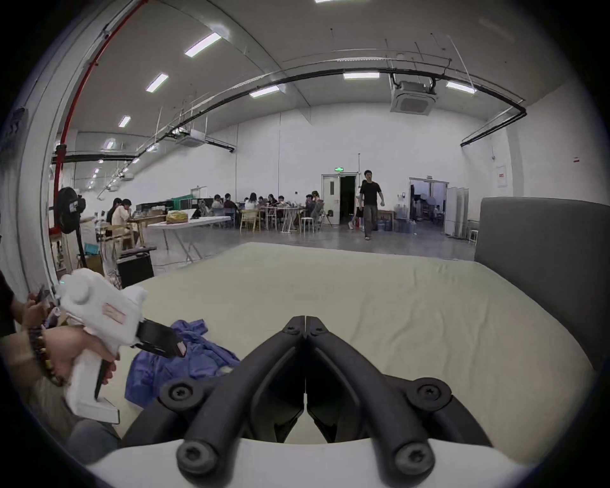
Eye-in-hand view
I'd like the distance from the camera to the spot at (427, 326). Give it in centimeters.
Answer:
43.1
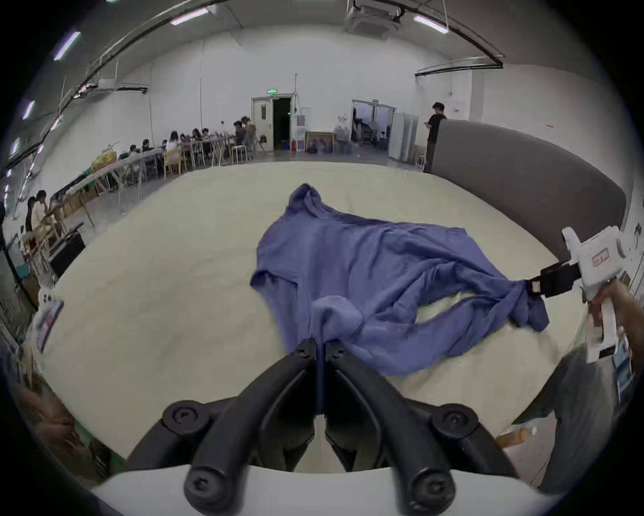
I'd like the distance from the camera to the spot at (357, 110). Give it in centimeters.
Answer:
595.7
